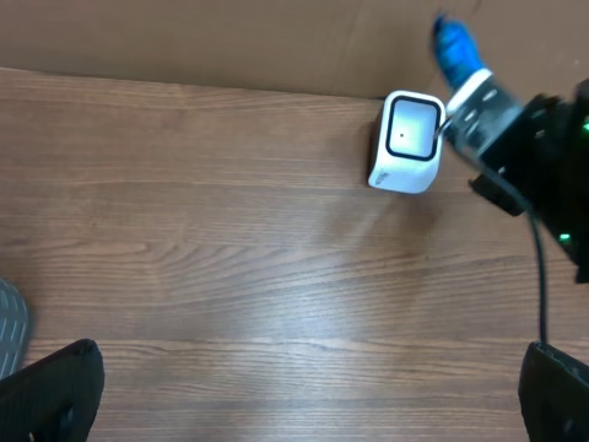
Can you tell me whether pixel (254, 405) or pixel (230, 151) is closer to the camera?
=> pixel (254, 405)
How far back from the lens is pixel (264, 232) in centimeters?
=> 55.5 cm
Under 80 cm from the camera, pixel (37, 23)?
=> yes
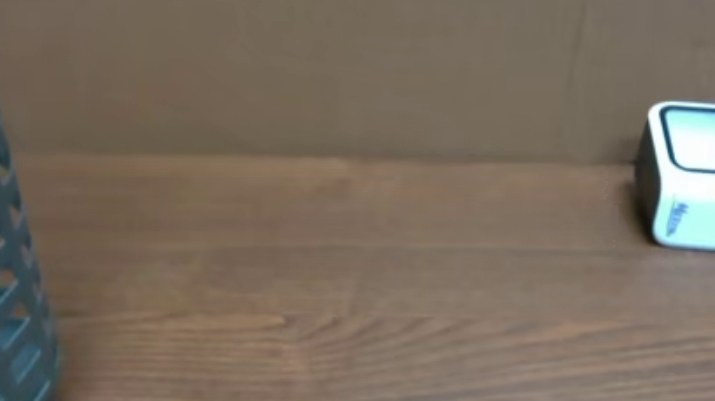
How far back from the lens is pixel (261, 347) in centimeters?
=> 38.9 cm
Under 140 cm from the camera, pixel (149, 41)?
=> yes
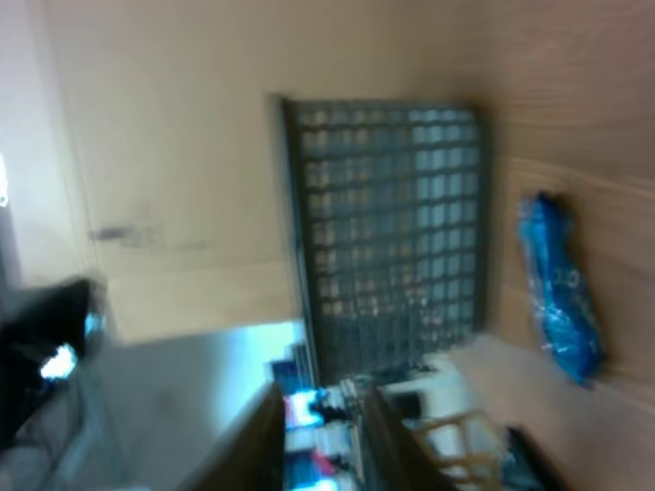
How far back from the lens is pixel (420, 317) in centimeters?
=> 60.2 cm
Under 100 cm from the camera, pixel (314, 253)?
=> yes
